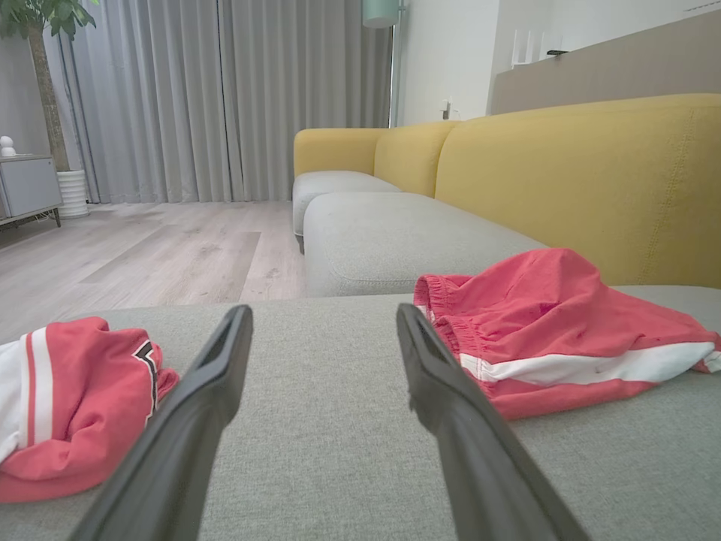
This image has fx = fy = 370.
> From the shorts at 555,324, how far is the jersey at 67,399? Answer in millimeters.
It's about 376 mm.
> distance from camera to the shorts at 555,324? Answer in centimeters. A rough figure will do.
It's 33 cm away.
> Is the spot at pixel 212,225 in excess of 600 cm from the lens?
no
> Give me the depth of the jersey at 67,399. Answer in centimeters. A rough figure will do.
Close to 21 cm.
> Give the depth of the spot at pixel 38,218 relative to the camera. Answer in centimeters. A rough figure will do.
258 cm.
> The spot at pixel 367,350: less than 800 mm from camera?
yes
